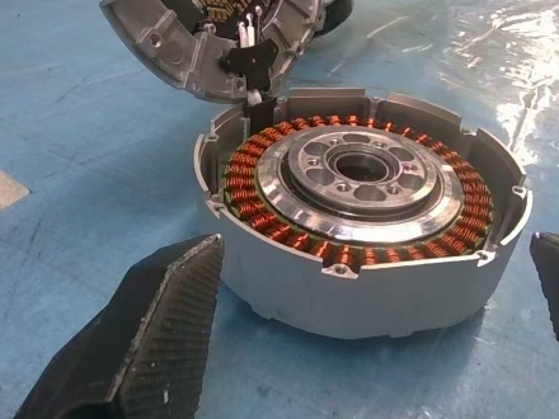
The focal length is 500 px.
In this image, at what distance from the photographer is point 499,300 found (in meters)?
0.149

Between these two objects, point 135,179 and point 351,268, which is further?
point 135,179

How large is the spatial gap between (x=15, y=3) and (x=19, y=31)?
53 mm

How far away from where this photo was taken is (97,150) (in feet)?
0.661

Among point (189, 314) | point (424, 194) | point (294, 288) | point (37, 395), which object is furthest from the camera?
point (424, 194)

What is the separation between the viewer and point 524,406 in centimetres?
12.1

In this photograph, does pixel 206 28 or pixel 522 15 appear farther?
pixel 522 15

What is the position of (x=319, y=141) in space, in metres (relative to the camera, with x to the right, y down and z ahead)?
(0.013, -0.021, 0.156)

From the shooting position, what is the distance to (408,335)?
0.447ft

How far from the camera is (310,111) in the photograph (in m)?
0.180

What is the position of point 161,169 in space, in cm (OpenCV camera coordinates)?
(-4.4, -1.5, 19.3)

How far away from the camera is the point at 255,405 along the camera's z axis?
0.120 m

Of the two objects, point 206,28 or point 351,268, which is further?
point 206,28

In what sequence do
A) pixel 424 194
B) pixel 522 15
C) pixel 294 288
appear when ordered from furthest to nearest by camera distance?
pixel 522 15
pixel 424 194
pixel 294 288

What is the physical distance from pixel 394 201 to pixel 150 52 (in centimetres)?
7.9

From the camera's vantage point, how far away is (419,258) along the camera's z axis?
4.82 inches

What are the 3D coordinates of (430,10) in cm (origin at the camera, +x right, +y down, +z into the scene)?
(11.7, -15.5, 38.0)

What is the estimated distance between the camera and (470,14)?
0.378 m

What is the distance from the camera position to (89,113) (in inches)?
8.85

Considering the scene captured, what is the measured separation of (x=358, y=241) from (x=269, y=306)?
0.090 ft

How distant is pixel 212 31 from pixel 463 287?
0.354 ft

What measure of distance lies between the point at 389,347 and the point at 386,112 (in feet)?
0.288

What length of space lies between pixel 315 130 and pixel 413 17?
24.7 centimetres
